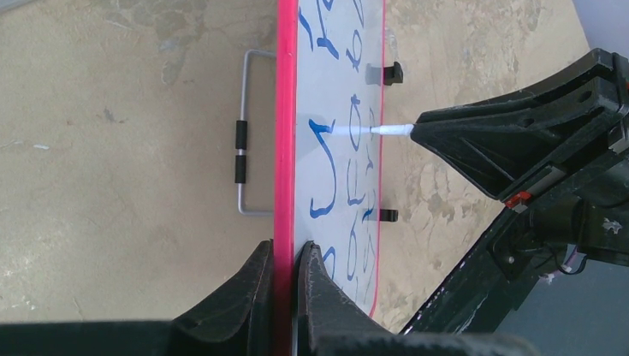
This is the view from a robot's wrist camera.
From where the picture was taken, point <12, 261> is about 266 millimeters away.
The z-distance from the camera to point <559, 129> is 225 millimeters.
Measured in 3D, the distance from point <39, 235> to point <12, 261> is 25 millimeters.
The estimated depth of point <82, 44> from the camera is 286 millimeters.
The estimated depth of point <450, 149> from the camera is 276 millimeters.
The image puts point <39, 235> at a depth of 273 millimeters.
